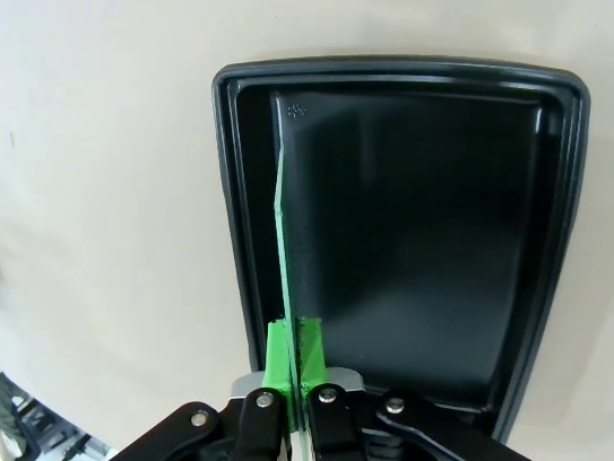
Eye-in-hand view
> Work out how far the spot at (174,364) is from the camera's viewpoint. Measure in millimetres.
294
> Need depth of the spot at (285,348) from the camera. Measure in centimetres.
12.8
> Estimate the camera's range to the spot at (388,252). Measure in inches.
7.3
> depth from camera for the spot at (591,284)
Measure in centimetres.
15.3
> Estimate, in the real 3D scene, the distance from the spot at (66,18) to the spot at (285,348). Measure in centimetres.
24.3
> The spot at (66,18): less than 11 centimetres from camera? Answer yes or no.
no
